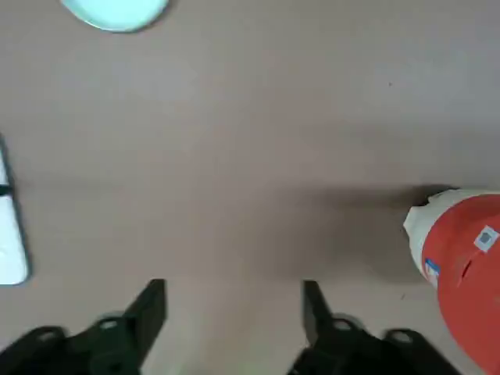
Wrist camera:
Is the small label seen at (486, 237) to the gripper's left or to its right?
right
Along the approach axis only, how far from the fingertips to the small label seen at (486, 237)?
20.8 cm
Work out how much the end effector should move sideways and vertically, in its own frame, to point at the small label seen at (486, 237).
28.7 cm to the right / 3.0 cm down
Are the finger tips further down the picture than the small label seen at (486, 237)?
yes
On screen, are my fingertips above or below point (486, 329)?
above
